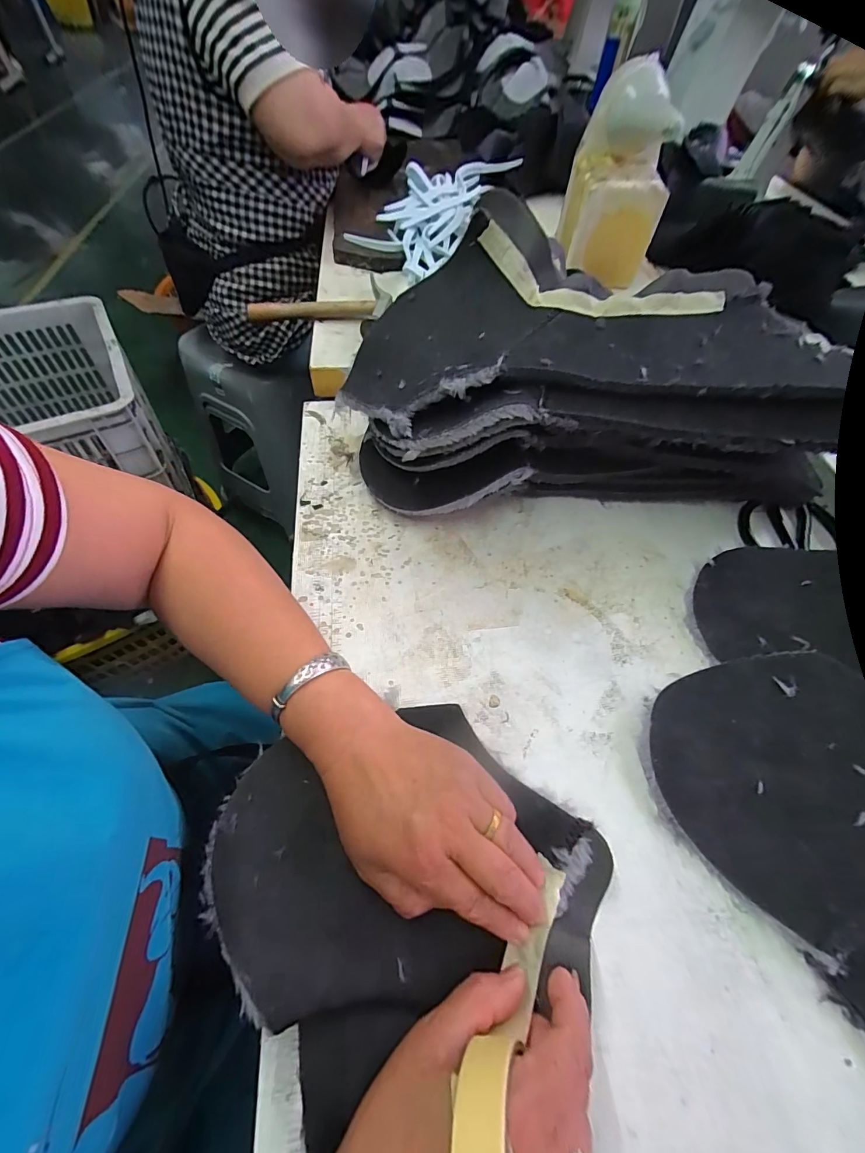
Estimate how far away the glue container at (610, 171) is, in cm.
58.5
